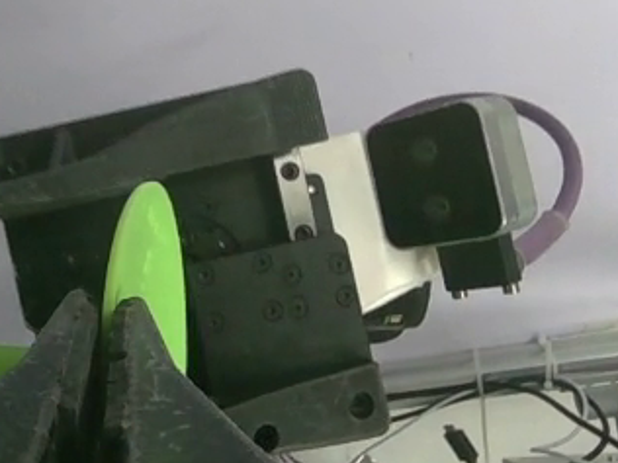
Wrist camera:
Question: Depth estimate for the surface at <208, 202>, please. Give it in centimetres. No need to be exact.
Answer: roughly 26 cm

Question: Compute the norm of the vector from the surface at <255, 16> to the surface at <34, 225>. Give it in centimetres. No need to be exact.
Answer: roughly 41 cm

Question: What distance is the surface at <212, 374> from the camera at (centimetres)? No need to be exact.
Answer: roughly 25 cm

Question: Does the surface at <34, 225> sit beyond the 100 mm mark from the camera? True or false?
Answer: true

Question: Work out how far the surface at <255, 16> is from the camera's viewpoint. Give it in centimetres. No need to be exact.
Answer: roughly 63 cm

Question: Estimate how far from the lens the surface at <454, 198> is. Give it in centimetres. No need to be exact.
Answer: roughly 27 cm

